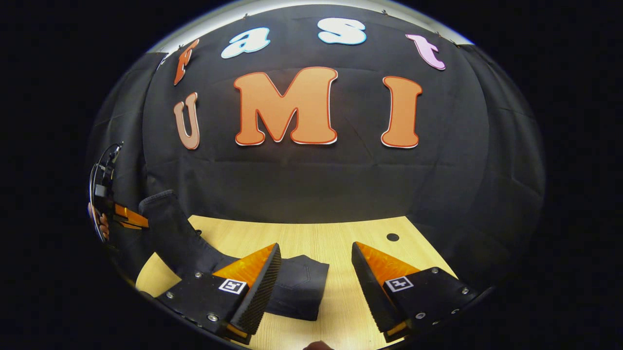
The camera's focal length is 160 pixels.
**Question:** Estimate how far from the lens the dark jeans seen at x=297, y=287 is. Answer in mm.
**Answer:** ~324 millimeters

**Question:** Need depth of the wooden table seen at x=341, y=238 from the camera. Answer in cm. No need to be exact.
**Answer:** ~56 centimeters

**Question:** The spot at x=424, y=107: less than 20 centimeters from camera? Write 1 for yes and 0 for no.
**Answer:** 0

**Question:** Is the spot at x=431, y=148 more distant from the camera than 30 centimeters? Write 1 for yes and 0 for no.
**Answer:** 1

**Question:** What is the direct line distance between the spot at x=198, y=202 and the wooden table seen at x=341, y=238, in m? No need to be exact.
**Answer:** ~0.71 meters

